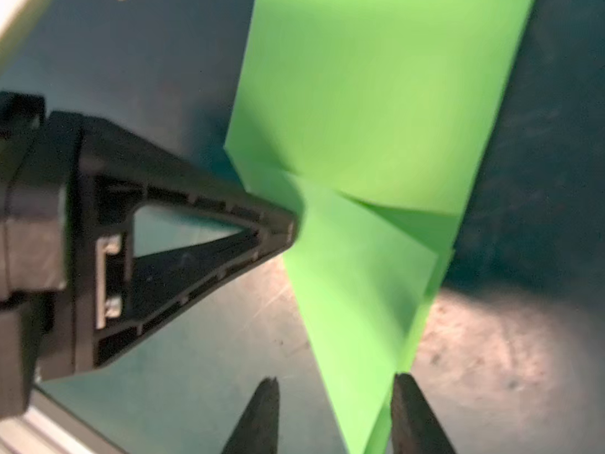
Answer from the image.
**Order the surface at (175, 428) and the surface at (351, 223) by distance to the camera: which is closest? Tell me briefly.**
It looks like the surface at (351, 223) is nearer.

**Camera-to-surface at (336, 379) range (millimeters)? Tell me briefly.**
It's 165 mm away.

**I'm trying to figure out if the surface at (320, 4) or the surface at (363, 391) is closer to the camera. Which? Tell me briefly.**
Pretty sure it's the surface at (320, 4).

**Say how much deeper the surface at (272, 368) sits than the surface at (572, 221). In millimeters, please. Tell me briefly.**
I'd say 63 mm.

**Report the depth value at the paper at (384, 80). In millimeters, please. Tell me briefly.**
It's 131 mm away.

